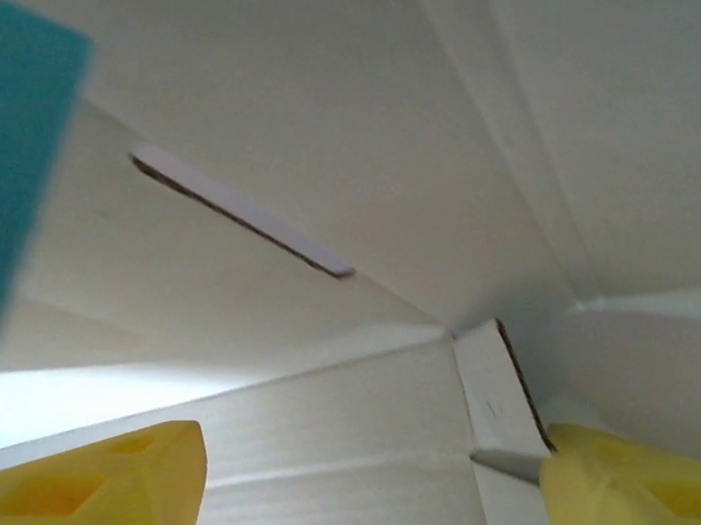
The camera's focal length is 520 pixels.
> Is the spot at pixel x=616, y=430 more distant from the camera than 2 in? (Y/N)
Y
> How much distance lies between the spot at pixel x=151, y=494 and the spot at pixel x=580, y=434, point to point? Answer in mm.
About 68 mm apart.
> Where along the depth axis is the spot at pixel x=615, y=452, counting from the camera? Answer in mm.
Around 78 mm.
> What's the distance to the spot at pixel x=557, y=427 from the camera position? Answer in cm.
8.8 cm from the camera.
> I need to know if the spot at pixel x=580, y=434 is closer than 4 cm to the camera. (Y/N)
N
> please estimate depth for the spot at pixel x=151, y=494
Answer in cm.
Close to 7.4 cm.
